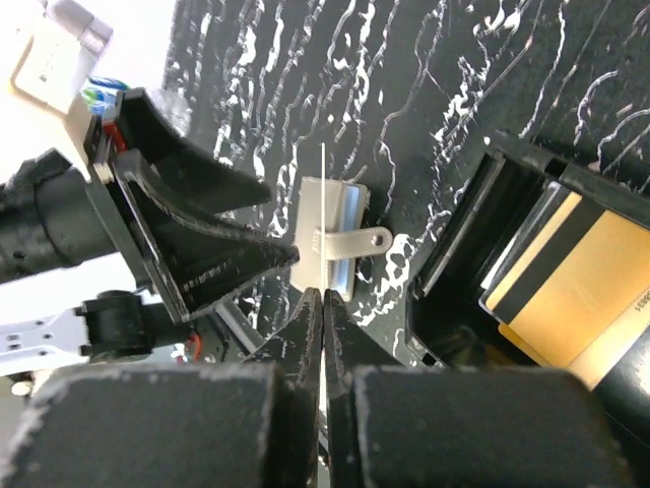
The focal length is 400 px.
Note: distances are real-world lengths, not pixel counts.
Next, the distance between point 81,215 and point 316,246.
17.6 centimeters
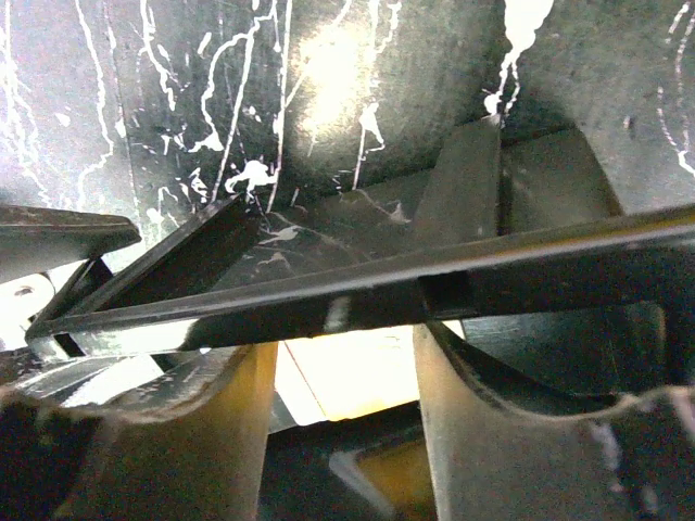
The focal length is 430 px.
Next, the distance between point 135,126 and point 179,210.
3.4 centimeters
